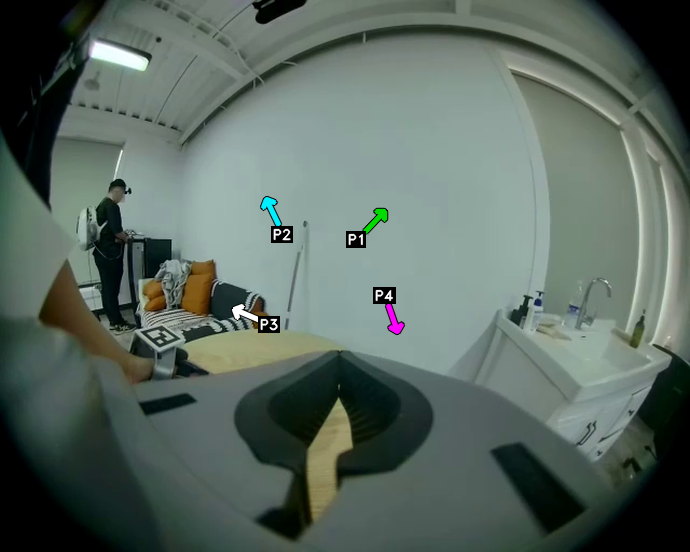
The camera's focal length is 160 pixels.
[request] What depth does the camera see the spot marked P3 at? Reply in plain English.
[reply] It's roughly 101.0 cm from the lens.
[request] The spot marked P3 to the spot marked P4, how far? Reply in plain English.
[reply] Roughly 106.6 cm.
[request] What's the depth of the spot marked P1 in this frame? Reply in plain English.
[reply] 69.0 cm from the camera.
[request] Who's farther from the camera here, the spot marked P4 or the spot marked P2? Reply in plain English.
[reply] The spot marked P2 is more distant.
